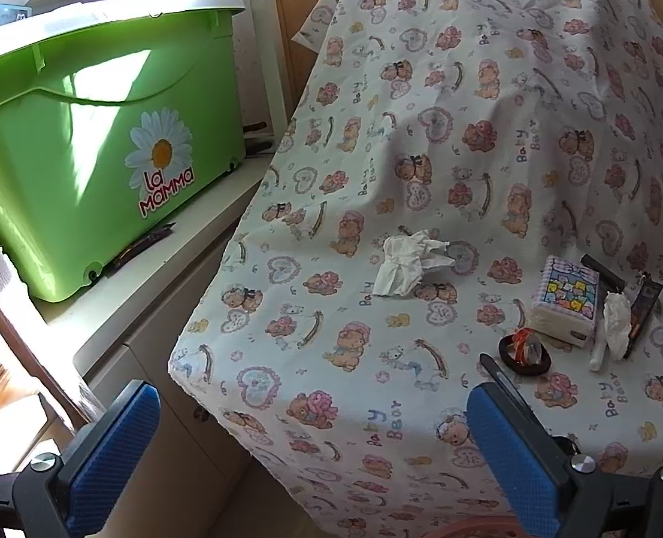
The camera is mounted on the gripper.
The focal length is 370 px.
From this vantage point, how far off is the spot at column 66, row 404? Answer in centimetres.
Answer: That's 23.2 cm.
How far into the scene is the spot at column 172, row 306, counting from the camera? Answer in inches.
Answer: 14.8 in from the camera.
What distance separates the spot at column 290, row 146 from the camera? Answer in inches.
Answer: Roughly 17.4 in.
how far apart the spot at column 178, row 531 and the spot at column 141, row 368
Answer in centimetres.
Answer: Approximately 29.2 cm.
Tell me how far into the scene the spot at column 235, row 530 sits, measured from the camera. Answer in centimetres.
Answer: Approximately 49.0 cm.
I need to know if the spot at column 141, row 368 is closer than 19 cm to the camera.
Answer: no
